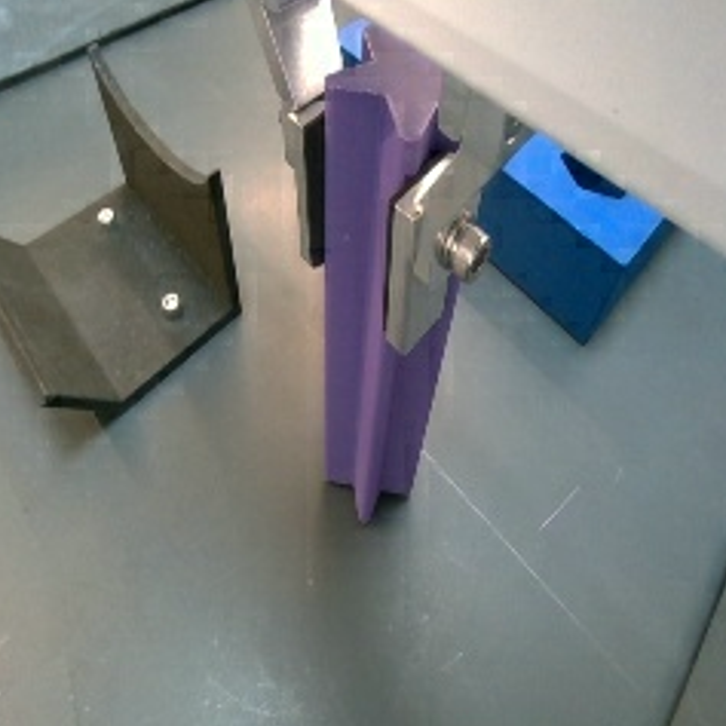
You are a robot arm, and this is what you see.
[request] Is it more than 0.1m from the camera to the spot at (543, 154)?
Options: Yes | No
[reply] Yes
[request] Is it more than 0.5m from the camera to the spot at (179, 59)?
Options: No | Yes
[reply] No
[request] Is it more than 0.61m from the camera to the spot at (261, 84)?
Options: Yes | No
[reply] No
